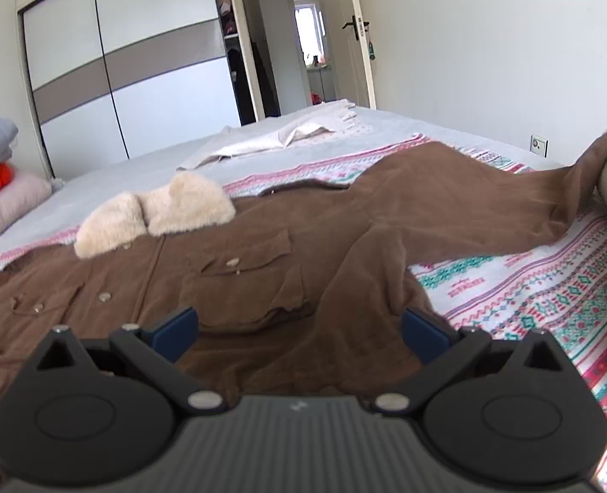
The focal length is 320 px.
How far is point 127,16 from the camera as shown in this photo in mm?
1547

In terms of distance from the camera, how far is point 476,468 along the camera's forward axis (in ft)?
0.123

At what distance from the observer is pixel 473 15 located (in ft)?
3.298

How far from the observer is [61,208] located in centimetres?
85.1

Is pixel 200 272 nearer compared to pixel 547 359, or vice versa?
pixel 547 359

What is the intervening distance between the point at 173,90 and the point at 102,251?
195.5 cm

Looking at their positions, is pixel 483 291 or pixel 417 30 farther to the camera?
pixel 417 30

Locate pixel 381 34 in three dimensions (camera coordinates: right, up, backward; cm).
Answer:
(51.4, 136.4, -169.6)

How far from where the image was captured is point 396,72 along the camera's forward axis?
174.5 cm

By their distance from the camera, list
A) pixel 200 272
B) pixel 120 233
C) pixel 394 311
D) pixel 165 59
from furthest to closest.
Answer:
pixel 165 59 → pixel 120 233 → pixel 200 272 → pixel 394 311

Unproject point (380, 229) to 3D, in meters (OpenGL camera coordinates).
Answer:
(0.070, 0.015, -0.285)

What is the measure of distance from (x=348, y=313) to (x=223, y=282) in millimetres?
130

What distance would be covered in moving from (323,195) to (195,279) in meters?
0.194

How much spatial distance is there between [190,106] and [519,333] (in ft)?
7.448

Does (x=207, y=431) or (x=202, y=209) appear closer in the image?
(x=207, y=431)

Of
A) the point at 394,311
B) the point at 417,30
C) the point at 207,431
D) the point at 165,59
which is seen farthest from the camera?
the point at 165,59

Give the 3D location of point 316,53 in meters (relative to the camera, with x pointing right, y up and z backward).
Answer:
(0.183, 2.643, -3.822)

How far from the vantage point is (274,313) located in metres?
0.233

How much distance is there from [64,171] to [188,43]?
138.3 cm

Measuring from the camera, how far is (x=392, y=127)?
2.748ft

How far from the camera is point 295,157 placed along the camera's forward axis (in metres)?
0.725

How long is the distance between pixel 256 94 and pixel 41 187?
1.603m

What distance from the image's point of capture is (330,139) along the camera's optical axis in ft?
2.722
